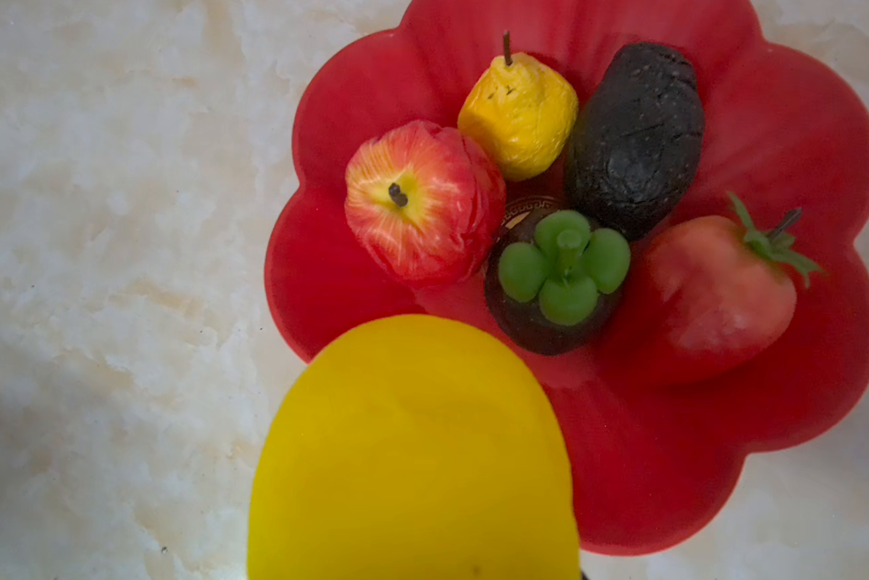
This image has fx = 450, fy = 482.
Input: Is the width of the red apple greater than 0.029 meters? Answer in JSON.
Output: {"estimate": true}
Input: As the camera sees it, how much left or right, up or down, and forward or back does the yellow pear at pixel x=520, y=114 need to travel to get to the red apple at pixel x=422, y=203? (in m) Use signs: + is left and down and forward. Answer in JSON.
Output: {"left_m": 0.044, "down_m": 0.042, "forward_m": -0.022}
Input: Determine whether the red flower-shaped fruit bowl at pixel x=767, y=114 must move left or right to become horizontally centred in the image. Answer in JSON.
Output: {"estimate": "left"}
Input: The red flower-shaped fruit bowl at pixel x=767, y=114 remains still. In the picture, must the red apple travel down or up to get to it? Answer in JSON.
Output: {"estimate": "up"}
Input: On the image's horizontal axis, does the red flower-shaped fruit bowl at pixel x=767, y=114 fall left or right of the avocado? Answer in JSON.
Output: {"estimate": "right"}
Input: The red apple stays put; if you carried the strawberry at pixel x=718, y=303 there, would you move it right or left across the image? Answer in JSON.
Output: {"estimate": "left"}
